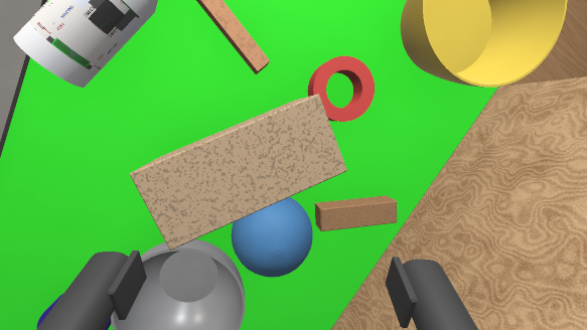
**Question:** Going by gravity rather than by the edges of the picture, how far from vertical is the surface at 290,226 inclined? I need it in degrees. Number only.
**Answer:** 55

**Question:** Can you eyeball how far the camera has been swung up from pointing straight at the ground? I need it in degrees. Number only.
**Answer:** 15

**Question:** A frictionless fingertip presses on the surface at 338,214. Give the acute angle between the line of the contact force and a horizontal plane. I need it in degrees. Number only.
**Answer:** 90

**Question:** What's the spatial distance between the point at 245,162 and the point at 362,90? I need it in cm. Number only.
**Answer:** 13.0

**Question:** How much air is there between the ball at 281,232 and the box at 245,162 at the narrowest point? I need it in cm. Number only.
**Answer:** 0.5

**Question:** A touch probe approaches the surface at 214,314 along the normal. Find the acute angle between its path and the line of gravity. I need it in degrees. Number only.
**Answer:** 55

